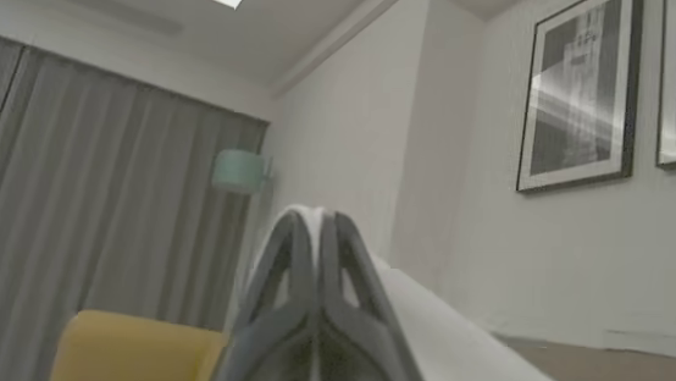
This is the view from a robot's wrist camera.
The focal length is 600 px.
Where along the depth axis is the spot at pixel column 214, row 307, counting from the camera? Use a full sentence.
The spot at pixel column 214, row 307 has a depth from the camera of 378.5cm.
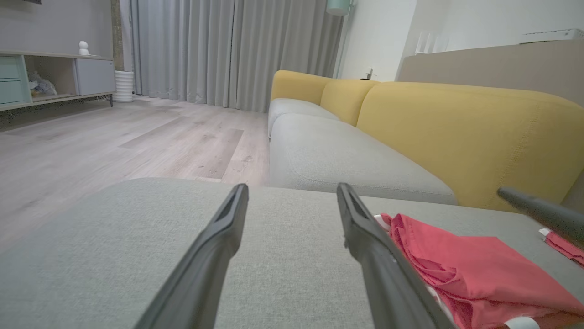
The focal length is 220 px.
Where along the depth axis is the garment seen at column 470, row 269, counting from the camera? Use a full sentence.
The garment seen at column 470, row 269 has a depth from the camera of 23.4cm.
